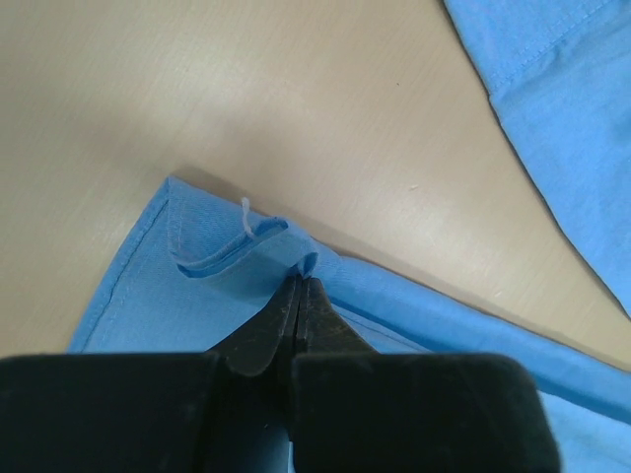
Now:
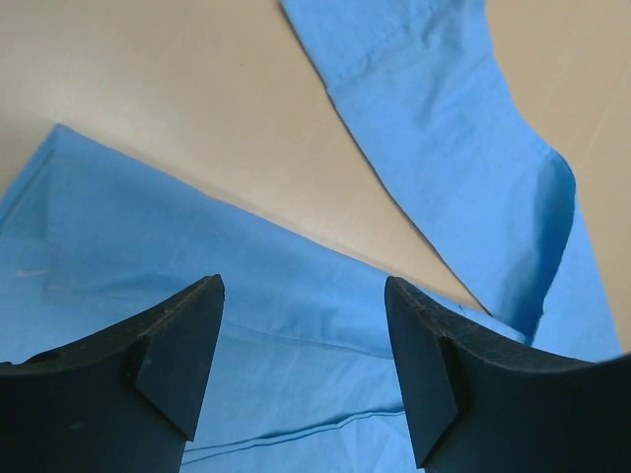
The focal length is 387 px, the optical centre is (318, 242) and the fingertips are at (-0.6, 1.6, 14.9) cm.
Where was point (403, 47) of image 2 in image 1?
[614, 30]
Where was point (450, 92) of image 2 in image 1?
out of view
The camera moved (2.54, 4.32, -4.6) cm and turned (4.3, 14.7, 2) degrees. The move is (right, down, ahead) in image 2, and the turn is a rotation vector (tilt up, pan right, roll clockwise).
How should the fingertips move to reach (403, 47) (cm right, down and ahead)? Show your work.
Match in image 1: (614, 30)
Lens distortion: small
With the camera's turn undone = (614, 30) rotated by (-4.3, -14.7, -2) degrees = (468, 85)
Shift in x = 468 − 403 = 65 px
Pixels from centre = 468 − 318 = 150 px
Depth = (focal length × move right − pixels from centre × move ahead) / shift = (387 × 2.54 − 150 × (-4.6)) / 65 = (982.98 − (-690)) / 65 = 1672.98 / 65 = 25.7 cm
Right of the camera = (x − centre x) × depth / focal length = (403 − 318) × 25.7 / 387 = 5.6 cm
Down from the camera = (y − centre y) × depth / focal length = (47 − 242) × 25.7 / 387 = -12.9 cm
Offset = (right, down, depth) − fingertips = (5.6, -12.9, 25.7) − (-0.6, 1.6, 14.9) = (6.2, -14.5, 10.8) cm
Would closing now pinch that exact spot? no
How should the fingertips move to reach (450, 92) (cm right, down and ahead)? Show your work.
Match in image 1: out of view, so can't triangulate
Depth by eye ≈ 28.3 cm
Right of the camera = (x − centre x) × depth / focal length = (450 − 318) × 28.3 / 387 = 9.7 cm
Down from the camera = (y − centre y) × depth / focal length = (92 − 242) × 28.3 / 387 = -11.0 cm
Offset = (right, down, depth) − fingertips = (9.7, -11.0, 28.3) − (-0.6, 1.6, 14.9) = (10.3, -12.6, 13.4) cm
Would closing now pinch that exact spot? no
